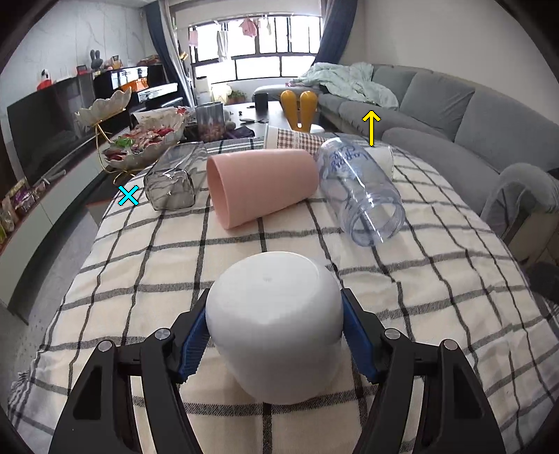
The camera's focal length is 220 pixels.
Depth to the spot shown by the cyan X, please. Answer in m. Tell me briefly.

Estimated at 0.287 m.

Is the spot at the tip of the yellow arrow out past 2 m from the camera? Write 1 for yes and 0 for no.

0

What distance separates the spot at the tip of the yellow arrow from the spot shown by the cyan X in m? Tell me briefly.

Straight line: 1.349 m.

